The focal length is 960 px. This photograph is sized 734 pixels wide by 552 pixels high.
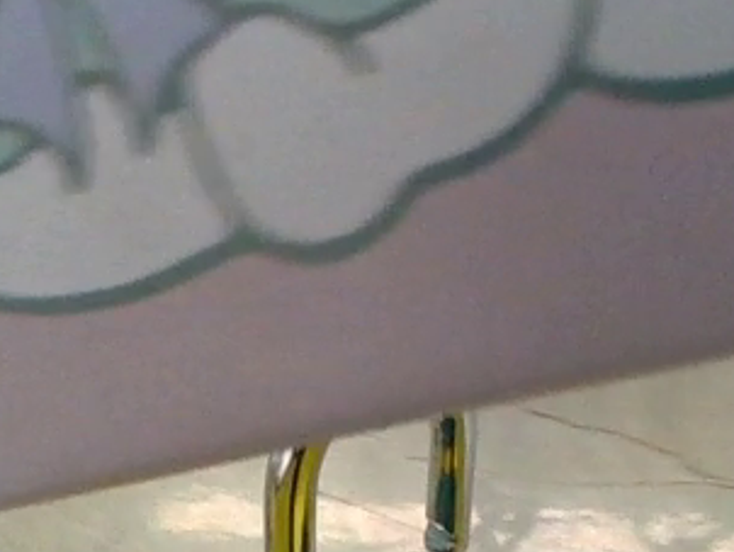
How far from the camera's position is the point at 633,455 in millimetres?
124

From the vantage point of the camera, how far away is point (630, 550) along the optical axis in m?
0.13

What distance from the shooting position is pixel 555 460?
0.13m

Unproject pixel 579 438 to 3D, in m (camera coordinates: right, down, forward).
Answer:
(0.028, 0.022, 0.126)

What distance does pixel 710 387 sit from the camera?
0.12 m

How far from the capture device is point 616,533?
5.00 inches

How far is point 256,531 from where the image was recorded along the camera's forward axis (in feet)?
0.47

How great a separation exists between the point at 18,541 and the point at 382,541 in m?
0.06

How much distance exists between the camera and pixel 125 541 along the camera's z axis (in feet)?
0.49

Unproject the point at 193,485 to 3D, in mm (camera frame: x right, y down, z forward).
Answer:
(-26, 32, 144)

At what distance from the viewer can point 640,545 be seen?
12.6cm

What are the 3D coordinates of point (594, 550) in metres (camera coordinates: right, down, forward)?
(0.031, 0.037, 0.128)

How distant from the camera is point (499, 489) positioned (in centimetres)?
13.0
